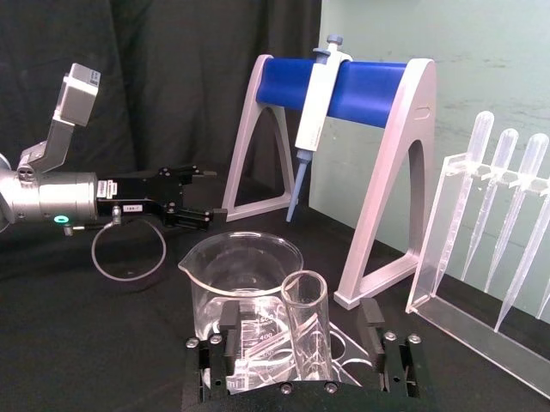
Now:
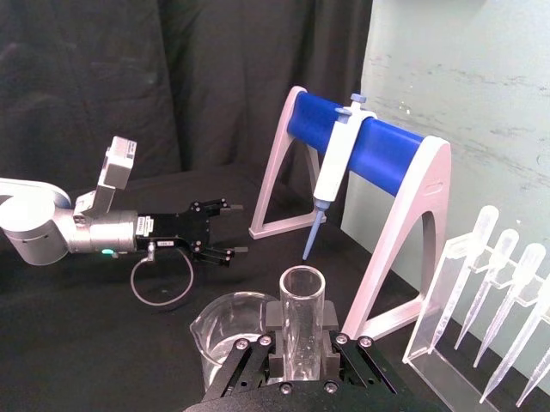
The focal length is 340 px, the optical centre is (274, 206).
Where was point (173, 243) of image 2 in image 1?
[141, 207]
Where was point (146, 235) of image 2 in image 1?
[109, 198]
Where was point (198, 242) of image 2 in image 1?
[172, 203]
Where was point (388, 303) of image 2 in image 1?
[379, 263]
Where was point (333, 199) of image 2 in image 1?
[315, 148]
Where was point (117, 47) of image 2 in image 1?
[61, 29]
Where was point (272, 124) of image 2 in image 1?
[231, 120]
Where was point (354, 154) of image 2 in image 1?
[334, 100]
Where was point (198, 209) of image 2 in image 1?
[167, 174]
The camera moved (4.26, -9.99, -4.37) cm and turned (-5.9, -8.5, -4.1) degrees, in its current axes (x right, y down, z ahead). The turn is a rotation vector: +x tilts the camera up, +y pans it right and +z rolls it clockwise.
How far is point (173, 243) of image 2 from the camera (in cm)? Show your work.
In image 1: (141, 207)
Lens distortion: small
Without the rotation = (141, 207) rotated by (5.9, 8.5, 4.1) degrees = (197, 165)
Shift in y = 165 - 243 = -78 px
Pixels from centre = 165 - 206 = -41 px
Depth = (focal length * move down - pixels from centre * move ahead) / shift = (340 * (-9.99) - (-41) * (-4.37)) / (-78) = (-3396.6 - 179.17) / (-78) = -3575.77 / (-78) = 45.8 cm
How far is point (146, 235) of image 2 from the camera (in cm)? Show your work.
In image 1: (109, 198)
Lens distortion: small
Without the rotation = (109, 198) rotated by (5.9, 8.5, 4.1) degrees = (168, 155)
Shift in y = 155 - 235 = -80 px
Pixels from centre = 155 - 206 = -51 px
Depth = (focal length * move down - pixels from centre * move ahead) / shift = (340 * (-9.99) - (-51) * (-4.37)) / (-80) = (-3396.6 - 222.87) / (-80) = -3619.47 / (-80) = 45.2 cm
